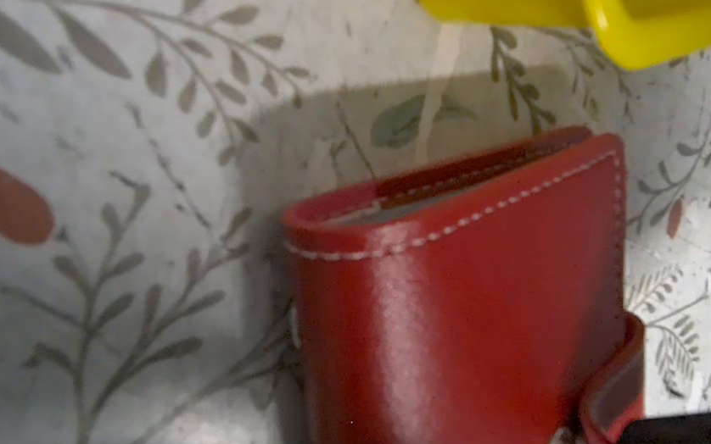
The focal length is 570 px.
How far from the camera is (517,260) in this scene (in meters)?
0.085

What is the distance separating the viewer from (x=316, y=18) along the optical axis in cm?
8.7

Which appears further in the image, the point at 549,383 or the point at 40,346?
the point at 549,383

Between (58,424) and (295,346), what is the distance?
3.3 cm

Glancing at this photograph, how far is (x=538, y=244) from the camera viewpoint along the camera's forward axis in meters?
0.087

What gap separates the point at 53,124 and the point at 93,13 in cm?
1.3

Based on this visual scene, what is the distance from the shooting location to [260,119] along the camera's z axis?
84 mm

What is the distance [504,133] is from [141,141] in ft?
0.228

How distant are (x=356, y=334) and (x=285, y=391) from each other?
0.083ft

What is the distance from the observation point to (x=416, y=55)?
9.8 centimetres

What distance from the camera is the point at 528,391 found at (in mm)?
91

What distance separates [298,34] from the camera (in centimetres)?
8.5

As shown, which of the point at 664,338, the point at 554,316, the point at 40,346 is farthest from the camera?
the point at 664,338

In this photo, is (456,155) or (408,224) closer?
(408,224)

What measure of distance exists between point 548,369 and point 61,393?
2.82 inches

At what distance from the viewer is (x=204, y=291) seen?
0.270ft

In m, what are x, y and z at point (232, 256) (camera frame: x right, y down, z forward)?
(-0.018, 0.005, 0.084)

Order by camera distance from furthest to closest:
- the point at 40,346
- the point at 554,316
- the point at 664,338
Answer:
1. the point at 664,338
2. the point at 554,316
3. the point at 40,346

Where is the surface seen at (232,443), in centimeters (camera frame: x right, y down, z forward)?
(-1.8, 3.1, 8.8)

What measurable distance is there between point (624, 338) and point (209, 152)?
0.084 meters

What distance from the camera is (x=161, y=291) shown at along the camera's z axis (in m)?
0.079

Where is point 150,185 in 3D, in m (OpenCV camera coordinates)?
(-0.027, -0.005, 0.076)

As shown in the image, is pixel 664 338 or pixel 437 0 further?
pixel 664 338
